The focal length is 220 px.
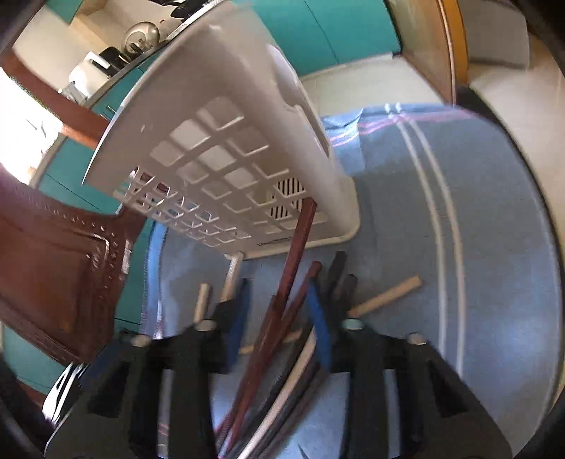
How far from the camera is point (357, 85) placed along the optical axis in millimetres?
896

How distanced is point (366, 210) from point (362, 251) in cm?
3.2

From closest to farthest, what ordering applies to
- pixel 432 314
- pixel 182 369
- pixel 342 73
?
1. pixel 182 369
2. pixel 432 314
3. pixel 342 73

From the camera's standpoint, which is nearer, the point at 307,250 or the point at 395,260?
the point at 395,260

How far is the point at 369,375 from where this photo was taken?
1.99 inches

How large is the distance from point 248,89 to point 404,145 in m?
0.147

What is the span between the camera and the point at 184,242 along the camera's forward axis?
248 millimetres

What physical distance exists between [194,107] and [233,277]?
0.467 feet

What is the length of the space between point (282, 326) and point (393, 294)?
0.248 ft

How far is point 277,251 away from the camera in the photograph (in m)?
0.171

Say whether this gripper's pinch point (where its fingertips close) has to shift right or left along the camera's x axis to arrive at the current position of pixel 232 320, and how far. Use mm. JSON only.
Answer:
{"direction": "left", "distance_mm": 21}

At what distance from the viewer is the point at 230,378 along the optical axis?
14.6 centimetres

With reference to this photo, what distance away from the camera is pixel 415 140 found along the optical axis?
146mm

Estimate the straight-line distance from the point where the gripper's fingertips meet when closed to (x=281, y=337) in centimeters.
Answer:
3.6

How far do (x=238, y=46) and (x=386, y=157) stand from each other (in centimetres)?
14.6

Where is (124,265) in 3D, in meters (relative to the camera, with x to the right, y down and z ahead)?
(-0.169, 0.038, 0.191)

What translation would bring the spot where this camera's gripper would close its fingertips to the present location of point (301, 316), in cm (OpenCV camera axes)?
(1.4, 2.3, 1.3)

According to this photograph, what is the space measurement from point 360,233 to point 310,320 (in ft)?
0.226

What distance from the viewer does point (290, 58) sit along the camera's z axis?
3.346 feet

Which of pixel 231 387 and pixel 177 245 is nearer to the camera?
pixel 231 387

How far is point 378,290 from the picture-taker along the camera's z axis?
124 millimetres

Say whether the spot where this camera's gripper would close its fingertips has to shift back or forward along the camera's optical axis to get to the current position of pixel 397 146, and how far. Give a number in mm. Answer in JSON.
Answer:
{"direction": "forward", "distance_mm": 24}

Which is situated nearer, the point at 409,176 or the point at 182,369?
the point at 182,369

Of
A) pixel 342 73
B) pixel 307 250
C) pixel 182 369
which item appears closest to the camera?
pixel 182 369

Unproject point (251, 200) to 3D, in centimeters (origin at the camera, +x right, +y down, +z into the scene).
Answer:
(-1.5, -1.7, 11.9)

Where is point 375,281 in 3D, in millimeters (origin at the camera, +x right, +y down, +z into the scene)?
(62, 33, 128)

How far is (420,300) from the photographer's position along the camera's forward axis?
0.350 ft
